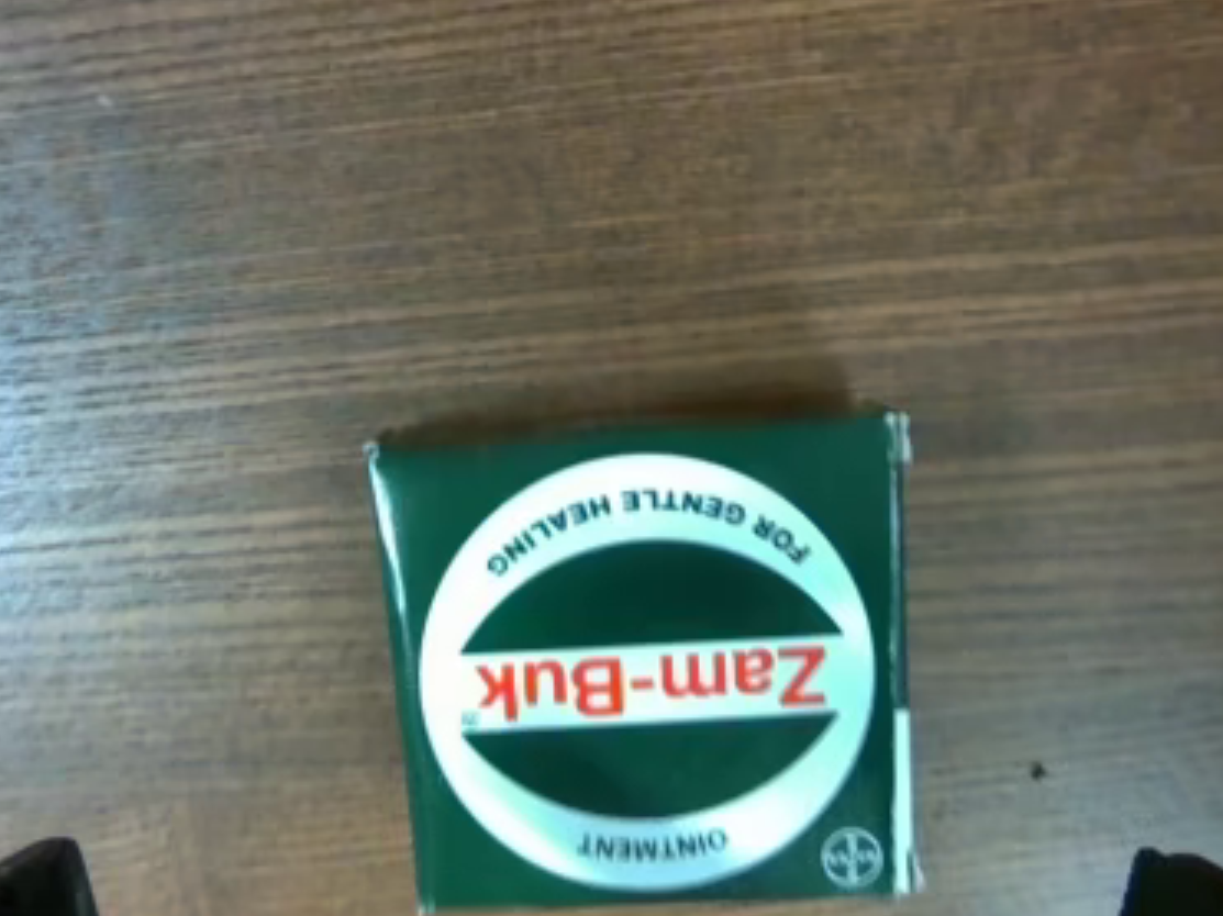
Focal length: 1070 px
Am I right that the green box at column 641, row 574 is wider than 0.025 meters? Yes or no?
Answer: yes
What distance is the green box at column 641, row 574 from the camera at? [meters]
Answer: 0.129
